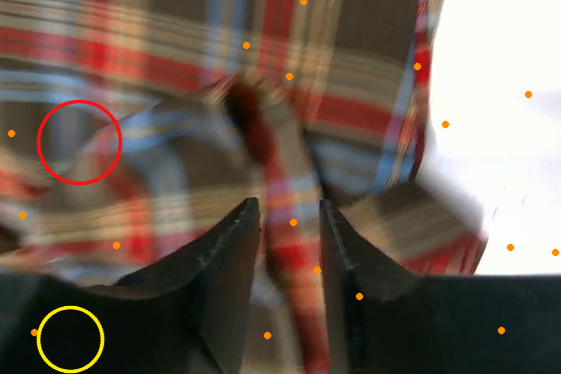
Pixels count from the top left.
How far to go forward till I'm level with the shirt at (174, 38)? 11.8 cm
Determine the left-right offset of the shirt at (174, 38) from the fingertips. left: 7.0 cm
